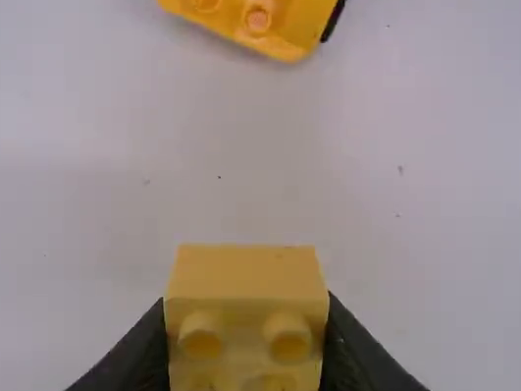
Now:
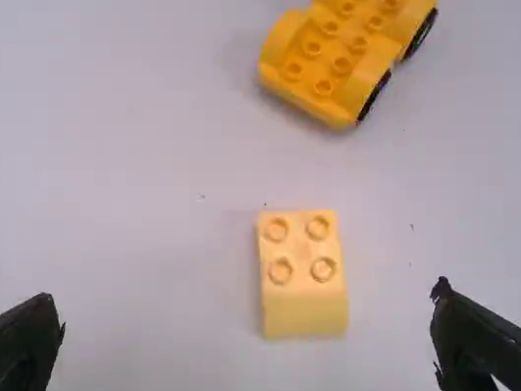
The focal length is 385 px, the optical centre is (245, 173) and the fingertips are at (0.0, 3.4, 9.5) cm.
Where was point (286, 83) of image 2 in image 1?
[200, 18]
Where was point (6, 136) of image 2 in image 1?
out of view
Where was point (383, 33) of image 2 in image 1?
out of view
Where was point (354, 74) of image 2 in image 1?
out of view
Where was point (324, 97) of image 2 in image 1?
[262, 34]
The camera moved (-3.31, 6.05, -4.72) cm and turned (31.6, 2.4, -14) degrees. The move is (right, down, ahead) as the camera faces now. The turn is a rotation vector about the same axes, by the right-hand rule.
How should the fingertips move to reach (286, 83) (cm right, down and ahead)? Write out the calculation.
Match in image 1: (200, 18)
Lens distortion: small
With the camera's turn undone = (200, 18) rotated by (-31.6, -2.4, 14) degrees = (198, 229)
Shift in y = 229 − 83 = 146 px
Pixels from centre = 229 − 173 = 56 px
Depth = (focal length × move down − pixels from centre × move ahead) ÷ shift = (385 × 6.05 − 56 × (-4.72)) ÷ 146 = (2329.25 − (-264.32)) ÷ 146 = 2593.57 ÷ 146 = 17.8 cm
Right of the camera = (x − centre x) × depth ÷ focal length = (286 − 245) × 17.8 ÷ 385 = 1.9 cm
Down from the camera = (y − centre y) × depth ÷ focal length = (83 − 173) × 17.8 ÷ 385 = -4.2 cm
From the fingertips = (right, down, depth) − fingertips = (1.9, -4.2, 17.8) − (0.0, 3.4, 9.5) = (1.9, -7.6, 8.3) cm
Between the fingers? no
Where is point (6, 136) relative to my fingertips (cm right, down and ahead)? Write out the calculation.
Match in image 1: out of view, so can't triangulate
Depth by eye ≈ 19.3 cm
Right of the camera = (x − centre x) × depth ÷ focal length = (6 − 245) × 19.3 ÷ 385 = -12.0 cm
Down from the camera = (y − centre y) × depth ÷ focal length = (136 − 173) × 19.3 ÷ 385 = -1.9 cm
From the fingertips = (right, down, depth) − fingertips = (-12.0, -1.9, 19.3) − (0.0, 3.4, 9.5) = (-12.0, -5.3, 9.8) cm
Between the fingers? no
